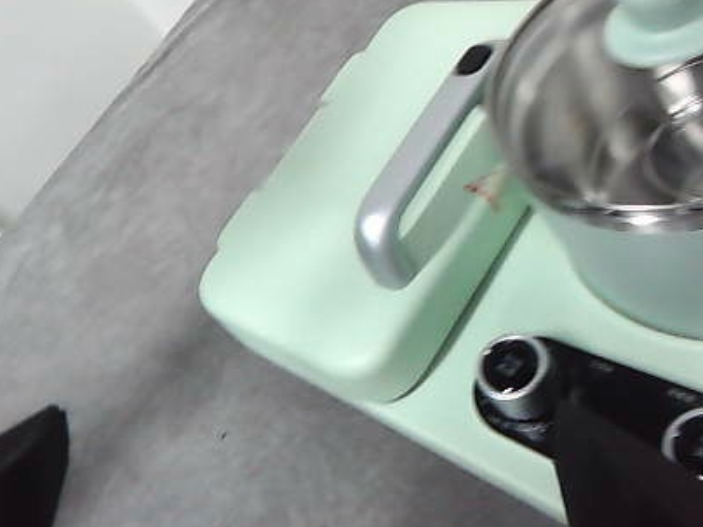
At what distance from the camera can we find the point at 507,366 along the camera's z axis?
344mm

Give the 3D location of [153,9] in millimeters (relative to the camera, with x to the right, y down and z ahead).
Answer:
(-393, -507, 1536)

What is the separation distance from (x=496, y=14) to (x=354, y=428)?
0.845ft

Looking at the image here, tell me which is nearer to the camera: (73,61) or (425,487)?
(425,487)

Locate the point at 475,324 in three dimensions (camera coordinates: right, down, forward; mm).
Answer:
(61, 30, 389)

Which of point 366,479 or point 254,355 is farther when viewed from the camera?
point 254,355

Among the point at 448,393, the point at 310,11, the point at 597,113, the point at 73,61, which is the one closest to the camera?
the point at 597,113

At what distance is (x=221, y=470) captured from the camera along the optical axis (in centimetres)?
49.8

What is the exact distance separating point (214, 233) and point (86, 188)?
247 mm

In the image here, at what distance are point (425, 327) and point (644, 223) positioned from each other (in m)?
0.132

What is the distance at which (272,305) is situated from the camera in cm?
42.6

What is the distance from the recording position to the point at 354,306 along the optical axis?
0.393 metres

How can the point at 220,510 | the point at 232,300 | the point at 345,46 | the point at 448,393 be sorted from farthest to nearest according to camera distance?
1. the point at 345,46
2. the point at 220,510
3. the point at 232,300
4. the point at 448,393

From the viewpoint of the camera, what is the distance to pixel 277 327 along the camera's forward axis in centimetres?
41.6

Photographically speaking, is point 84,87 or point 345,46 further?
point 84,87

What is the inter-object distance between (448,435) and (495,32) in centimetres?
23.3

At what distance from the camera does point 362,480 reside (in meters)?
0.440

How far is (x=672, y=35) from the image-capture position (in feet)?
0.897

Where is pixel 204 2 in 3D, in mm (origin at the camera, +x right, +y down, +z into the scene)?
(-178, -316, 933)

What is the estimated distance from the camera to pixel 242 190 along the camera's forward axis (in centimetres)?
66.6

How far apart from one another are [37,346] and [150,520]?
0.258 meters

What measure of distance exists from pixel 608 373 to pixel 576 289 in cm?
4.7

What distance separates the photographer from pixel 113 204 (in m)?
0.771
